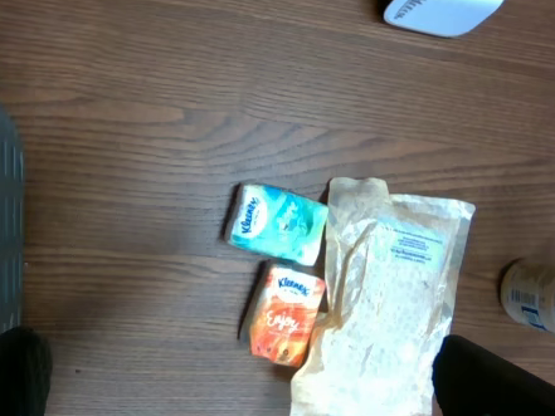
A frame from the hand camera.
(1) For this image, determine the depth of point (434, 353). Answer in centimetres. No need to be exact. Tell me briefly.
Solution: Depth: 38 cm.
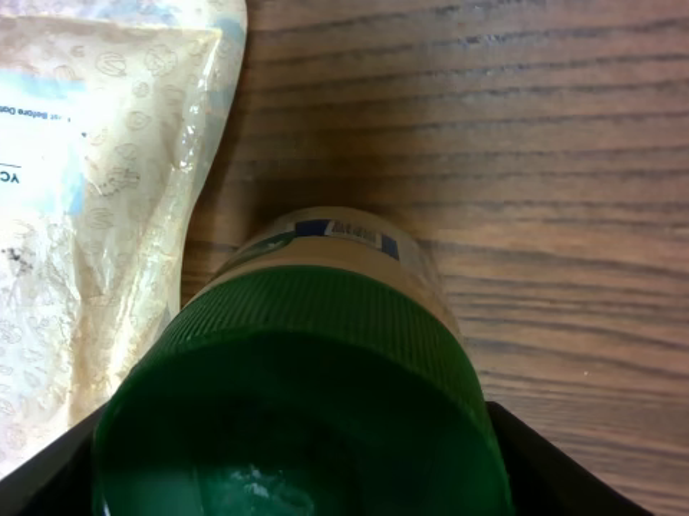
(2) For this image, determine the depth of point (274, 53). Answer in centimetres. No need to be exact. Tell me briefly.
Solution: Depth: 13 cm.
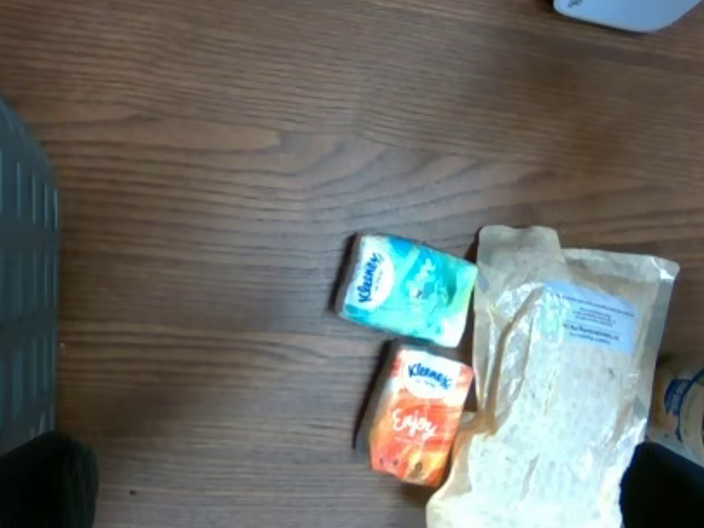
(3) For this image, determine the depth of point (312, 42). Answer in centimetres. No need to be exact. Tell me briefly.
Solution: Depth: 35 cm.
